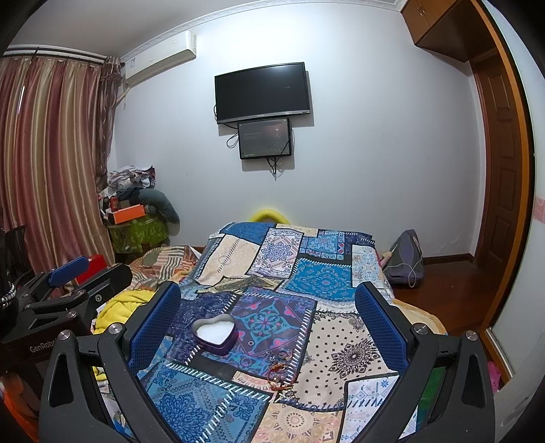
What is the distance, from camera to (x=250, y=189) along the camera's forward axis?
1665 mm

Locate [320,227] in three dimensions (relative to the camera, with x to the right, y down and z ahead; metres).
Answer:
(0.433, 0.020, 1.640)

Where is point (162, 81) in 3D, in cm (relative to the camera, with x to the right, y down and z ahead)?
(-99.9, -139.6, 150.2)

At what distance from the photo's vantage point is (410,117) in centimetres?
119.6

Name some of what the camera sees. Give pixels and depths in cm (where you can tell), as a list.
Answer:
- red bracelets (280, 375)
- ring (250, 344)
- tin (215, 334): 39.3 cm

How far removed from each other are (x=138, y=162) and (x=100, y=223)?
726 millimetres

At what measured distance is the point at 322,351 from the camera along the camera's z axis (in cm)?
36.4

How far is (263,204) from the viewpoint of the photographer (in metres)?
1.680

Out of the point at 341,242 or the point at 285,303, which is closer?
the point at 285,303

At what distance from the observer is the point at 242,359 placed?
13.61 inches

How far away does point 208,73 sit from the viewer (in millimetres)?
1415

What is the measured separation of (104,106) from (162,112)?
0.776 meters

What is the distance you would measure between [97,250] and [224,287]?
1625mm

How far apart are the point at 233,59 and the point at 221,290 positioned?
1750mm

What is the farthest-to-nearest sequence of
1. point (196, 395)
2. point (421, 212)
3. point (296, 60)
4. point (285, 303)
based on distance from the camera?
point (421, 212)
point (296, 60)
point (285, 303)
point (196, 395)

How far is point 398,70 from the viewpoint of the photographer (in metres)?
1.082

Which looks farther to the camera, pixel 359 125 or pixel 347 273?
pixel 359 125

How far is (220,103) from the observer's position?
1.421 metres
